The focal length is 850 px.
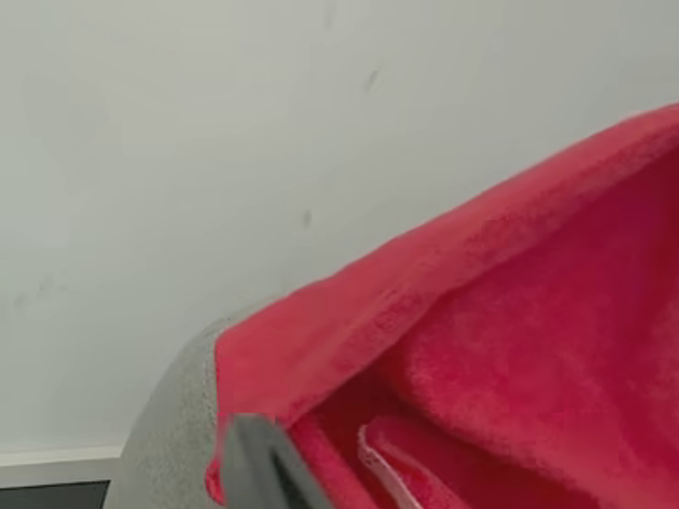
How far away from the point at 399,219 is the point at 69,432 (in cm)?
28.0

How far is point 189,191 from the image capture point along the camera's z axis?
21.88 inches

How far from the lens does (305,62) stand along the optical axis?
54.7 centimetres

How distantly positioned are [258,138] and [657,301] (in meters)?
0.381

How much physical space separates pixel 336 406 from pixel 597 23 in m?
0.450

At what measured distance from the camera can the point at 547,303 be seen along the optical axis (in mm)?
205

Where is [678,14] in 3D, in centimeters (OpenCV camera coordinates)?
(19.6, -14.2, 61.9)

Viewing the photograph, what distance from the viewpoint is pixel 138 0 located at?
493 mm

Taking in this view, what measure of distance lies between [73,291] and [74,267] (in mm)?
19

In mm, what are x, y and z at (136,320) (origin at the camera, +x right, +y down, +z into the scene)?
(-138, 44, 584)

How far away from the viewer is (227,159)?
0.556m

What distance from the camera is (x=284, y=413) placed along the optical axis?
0.202m

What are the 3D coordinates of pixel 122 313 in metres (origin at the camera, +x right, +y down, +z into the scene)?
(-0.146, 0.038, 0.577)

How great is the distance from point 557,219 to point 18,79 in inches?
15.01

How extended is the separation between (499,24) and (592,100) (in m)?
0.089

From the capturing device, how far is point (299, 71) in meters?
0.548

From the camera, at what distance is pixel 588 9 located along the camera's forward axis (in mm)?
597

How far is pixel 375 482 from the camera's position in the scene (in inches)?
8.28
